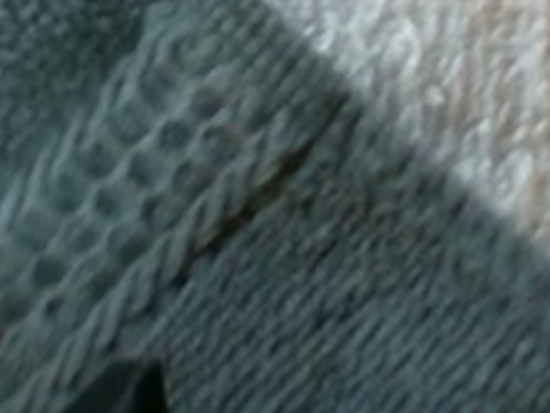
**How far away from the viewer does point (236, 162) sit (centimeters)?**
12.7 centimeters

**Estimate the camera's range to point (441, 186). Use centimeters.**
12.6 centimeters

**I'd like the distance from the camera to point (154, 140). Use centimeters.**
12.7 centimeters

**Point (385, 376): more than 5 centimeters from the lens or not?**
yep

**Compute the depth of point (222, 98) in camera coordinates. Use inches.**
5.0 inches

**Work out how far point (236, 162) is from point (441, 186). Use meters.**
0.025 meters

